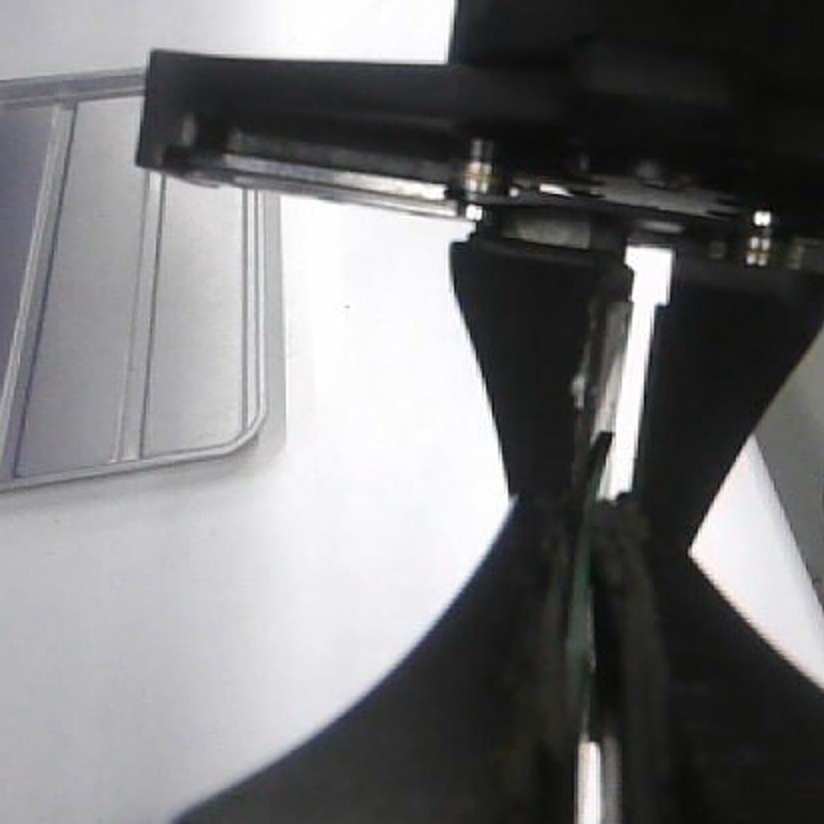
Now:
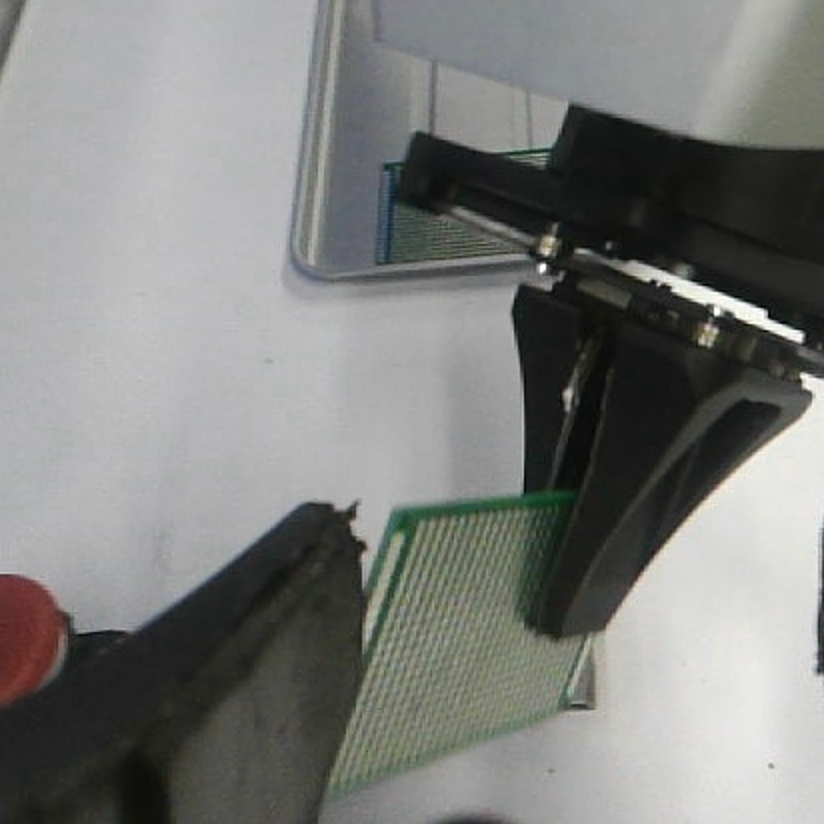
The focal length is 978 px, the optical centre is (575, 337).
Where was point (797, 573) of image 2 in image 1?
hidden
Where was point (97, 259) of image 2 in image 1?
out of view
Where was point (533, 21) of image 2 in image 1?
out of view
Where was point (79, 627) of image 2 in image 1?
out of view
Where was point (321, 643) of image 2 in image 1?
on the gripper
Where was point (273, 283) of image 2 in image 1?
out of view
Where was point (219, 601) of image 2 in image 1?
on the gripper
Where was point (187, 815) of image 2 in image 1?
on the gripper
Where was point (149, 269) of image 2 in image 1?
out of view
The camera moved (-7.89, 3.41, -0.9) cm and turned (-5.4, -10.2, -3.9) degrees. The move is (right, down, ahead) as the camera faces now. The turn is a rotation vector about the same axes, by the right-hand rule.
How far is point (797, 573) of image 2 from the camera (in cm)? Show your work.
Match in image 1: hidden, so can't triangulate
Depth ≈ 32.2 cm
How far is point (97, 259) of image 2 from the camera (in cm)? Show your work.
Match in image 1: out of view, so can't triangulate
Depth ≈ 41.8 cm
